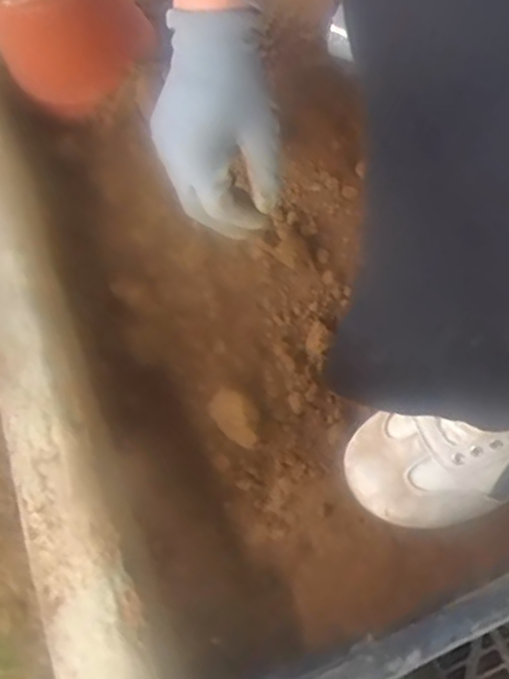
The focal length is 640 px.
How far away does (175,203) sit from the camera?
608 millimetres

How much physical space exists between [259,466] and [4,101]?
16.06 inches

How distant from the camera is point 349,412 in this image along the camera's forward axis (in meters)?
0.526

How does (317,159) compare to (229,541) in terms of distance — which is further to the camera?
(317,159)

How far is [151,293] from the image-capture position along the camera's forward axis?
1.870ft

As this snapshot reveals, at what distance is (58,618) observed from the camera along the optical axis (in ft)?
1.540

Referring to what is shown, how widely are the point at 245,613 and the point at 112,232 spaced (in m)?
0.332

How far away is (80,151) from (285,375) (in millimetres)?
292

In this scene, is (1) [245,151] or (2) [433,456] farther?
(2) [433,456]

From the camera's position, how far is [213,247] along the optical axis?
1.927ft

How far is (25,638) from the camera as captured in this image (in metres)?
0.564

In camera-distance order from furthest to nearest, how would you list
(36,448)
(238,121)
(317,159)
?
(317,159) → (36,448) → (238,121)

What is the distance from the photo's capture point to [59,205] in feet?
1.930

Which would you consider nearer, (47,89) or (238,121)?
(238,121)

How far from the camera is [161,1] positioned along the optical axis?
68.0cm

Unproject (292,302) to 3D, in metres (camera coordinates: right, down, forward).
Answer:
(0.033, -0.033, 0.552)

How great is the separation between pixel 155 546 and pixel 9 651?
0.591 feet

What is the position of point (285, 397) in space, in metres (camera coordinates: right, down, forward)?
(0.026, 0.046, 0.531)

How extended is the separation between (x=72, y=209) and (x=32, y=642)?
1.184ft

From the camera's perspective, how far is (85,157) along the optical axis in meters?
0.614

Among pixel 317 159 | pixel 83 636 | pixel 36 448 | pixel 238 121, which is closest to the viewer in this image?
pixel 238 121

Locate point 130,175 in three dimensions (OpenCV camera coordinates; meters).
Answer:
(-0.118, -0.158, 0.616)

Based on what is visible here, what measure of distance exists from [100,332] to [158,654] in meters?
0.240
